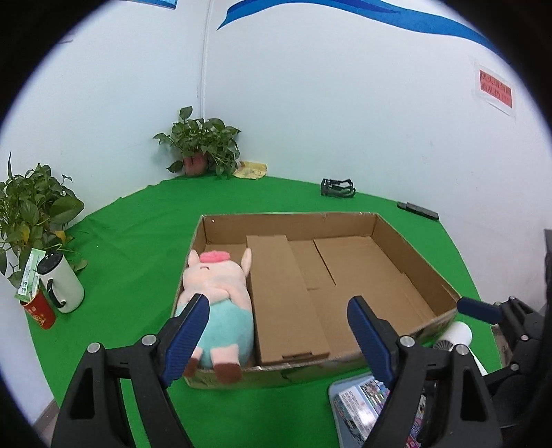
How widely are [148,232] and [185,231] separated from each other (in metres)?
0.117

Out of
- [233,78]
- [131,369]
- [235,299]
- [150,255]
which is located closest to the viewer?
[131,369]

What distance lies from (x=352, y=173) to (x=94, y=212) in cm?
116.9

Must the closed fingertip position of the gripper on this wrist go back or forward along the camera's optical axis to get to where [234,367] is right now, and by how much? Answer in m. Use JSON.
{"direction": "forward", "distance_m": 0.035}

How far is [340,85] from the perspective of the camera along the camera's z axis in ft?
2.383

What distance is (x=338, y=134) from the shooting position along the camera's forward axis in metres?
0.845

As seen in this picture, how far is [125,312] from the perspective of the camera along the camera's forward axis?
0.291 meters

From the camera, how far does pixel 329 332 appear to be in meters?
0.291

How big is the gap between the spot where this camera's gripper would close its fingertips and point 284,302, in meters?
0.143

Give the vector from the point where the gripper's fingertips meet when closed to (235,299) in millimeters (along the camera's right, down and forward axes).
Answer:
(-46, 35, 100)

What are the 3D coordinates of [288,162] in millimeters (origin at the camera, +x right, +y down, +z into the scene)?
(60, -376, 1006)

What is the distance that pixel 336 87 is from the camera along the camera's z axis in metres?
0.739

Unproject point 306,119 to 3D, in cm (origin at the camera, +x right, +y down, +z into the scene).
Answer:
(13.9, -55.0, 86.5)

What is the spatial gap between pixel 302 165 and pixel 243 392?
0.962 m

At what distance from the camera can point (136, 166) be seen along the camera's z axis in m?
0.821

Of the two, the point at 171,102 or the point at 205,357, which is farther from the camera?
the point at 171,102

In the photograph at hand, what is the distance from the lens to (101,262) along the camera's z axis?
0.398m

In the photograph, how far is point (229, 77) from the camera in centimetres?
87.3

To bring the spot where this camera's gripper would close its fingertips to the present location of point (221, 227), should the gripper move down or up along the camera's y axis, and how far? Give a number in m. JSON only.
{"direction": "up", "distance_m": 0.059}

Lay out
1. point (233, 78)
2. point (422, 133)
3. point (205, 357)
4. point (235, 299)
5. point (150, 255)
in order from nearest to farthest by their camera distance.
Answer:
point (205, 357), point (235, 299), point (150, 255), point (422, 133), point (233, 78)

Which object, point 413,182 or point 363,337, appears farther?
point 413,182

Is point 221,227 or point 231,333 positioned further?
point 221,227

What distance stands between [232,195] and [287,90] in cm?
57.2

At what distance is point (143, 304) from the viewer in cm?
31.4

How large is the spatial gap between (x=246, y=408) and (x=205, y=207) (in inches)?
24.20

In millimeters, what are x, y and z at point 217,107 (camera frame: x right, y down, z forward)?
(-326, -726, 983)

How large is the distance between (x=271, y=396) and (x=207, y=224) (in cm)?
36.4
